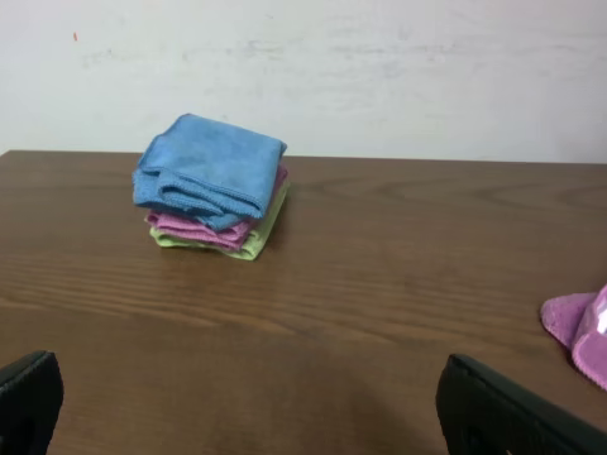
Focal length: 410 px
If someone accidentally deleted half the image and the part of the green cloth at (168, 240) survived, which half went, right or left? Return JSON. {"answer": "right"}
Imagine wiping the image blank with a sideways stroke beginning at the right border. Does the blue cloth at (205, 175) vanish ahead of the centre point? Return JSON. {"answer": "no"}
